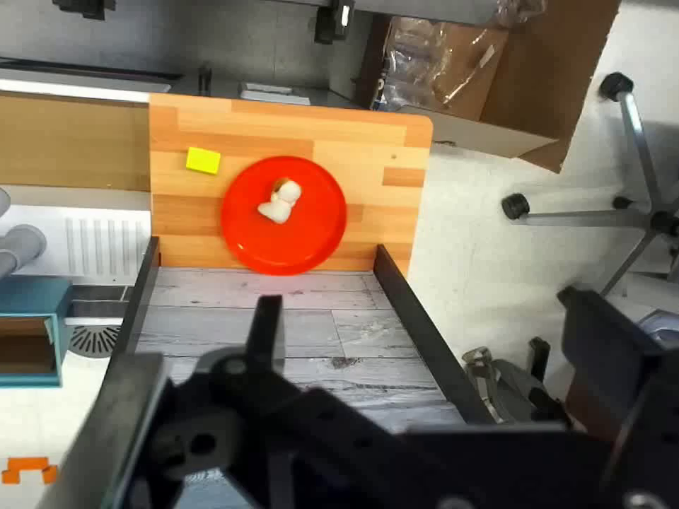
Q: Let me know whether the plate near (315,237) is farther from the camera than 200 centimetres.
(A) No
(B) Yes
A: (A)
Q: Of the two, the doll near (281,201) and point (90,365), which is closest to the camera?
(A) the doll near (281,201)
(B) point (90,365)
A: (A)
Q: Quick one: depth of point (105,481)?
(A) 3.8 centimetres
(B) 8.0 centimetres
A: (B)
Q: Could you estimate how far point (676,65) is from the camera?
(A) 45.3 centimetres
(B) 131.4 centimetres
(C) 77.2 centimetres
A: (B)
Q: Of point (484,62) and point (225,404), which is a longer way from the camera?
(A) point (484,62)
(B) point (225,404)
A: (A)
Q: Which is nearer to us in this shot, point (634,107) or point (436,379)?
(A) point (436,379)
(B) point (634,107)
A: (A)
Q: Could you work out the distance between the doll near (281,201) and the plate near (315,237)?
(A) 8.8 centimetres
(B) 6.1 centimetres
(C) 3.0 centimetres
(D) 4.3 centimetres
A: (A)
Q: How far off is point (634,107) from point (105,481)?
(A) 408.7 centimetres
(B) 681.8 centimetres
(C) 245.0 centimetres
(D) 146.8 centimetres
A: (D)
